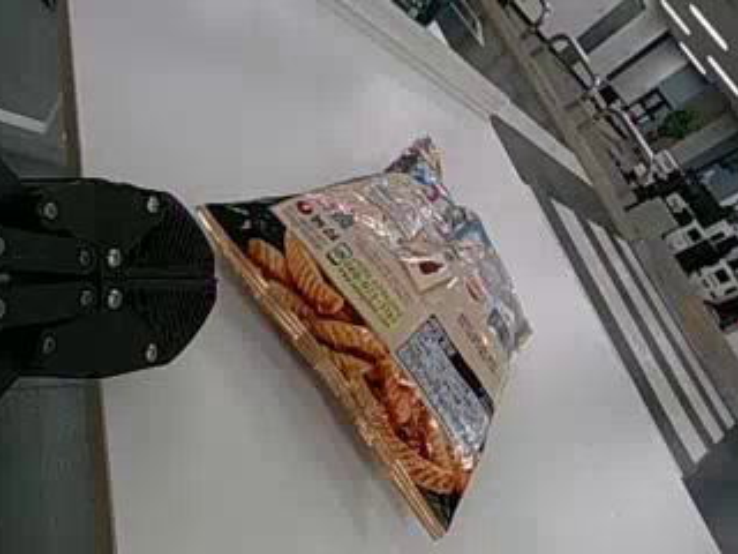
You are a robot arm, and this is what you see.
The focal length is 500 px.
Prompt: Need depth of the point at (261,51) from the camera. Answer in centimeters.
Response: The camera is separated from the point at (261,51) by 37.1 centimeters.

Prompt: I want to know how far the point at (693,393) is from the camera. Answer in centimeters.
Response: The camera sees the point at (693,393) at a depth of 440.9 centimeters.

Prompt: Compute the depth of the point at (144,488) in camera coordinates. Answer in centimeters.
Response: The point at (144,488) is at a depth of 16.4 centimeters.

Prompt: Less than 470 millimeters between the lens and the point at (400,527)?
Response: Yes

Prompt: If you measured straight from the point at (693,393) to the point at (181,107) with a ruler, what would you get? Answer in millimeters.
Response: The actual distance between the point at (693,393) and the point at (181,107) is close to 5218 millimeters.

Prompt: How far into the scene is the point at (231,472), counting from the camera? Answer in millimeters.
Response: The point at (231,472) lies at roughly 188 millimeters from the camera.

